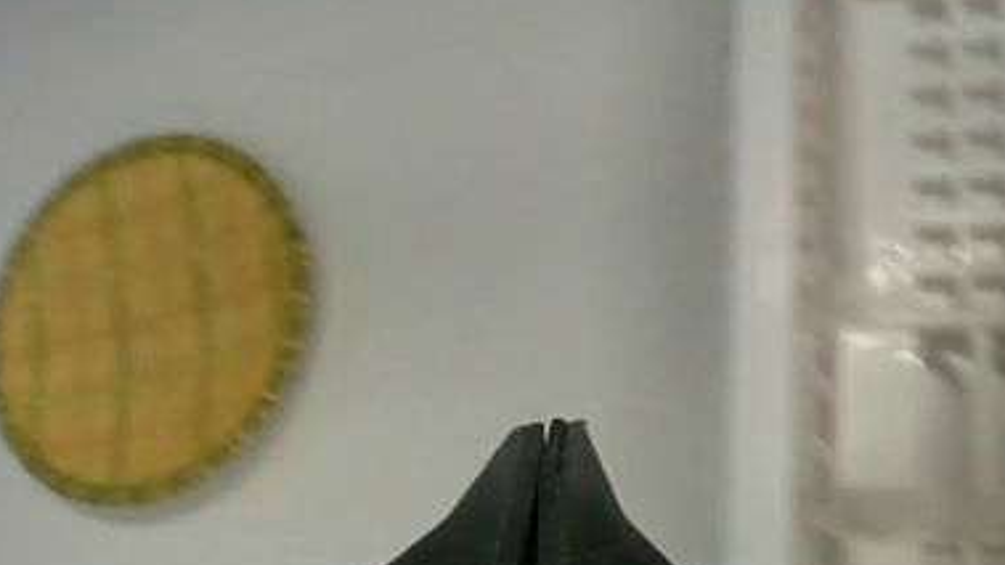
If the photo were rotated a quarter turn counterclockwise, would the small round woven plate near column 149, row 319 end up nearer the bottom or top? bottom
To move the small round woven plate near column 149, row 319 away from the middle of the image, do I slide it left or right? left
